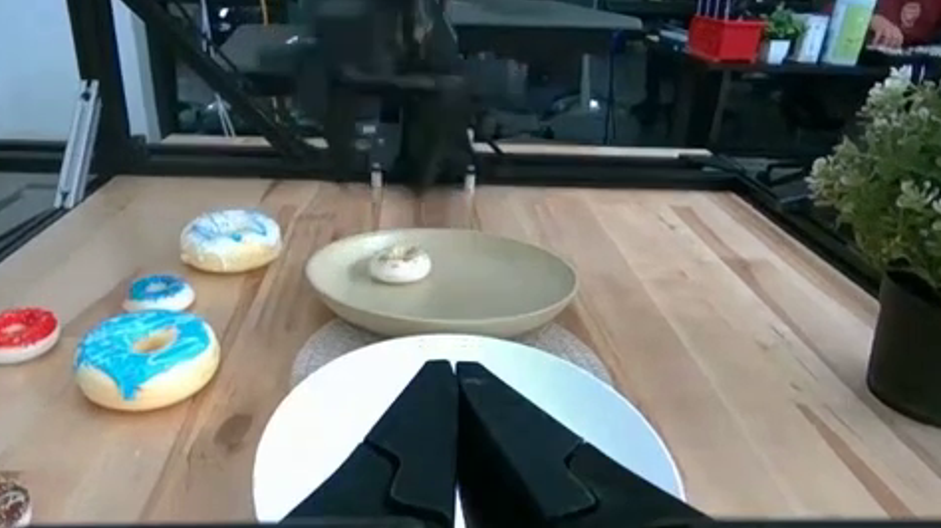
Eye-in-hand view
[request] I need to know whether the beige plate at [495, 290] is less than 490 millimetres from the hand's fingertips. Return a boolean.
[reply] true
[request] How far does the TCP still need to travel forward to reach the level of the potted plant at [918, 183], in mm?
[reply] 226 millimetres in the pointing direction.
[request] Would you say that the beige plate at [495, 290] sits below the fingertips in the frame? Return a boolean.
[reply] False.
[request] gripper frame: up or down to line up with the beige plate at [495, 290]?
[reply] The gripper should go down.
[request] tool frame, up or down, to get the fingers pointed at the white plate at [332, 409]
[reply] It's down in the gripper's frame.
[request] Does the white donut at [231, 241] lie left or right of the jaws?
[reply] The white donut at [231, 241]? left.
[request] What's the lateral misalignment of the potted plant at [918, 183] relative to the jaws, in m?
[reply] 0.253 metres right.
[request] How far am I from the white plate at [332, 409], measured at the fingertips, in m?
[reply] It's 0.237 metres.
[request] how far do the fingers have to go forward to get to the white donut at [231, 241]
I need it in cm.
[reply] Roughly 40.8 centimetres ahead of the tips.
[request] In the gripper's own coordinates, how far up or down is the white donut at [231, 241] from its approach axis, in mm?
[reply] It's 102 millimetres down.
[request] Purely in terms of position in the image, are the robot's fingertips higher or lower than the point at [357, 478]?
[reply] The robot's fingertips are higher in the image.
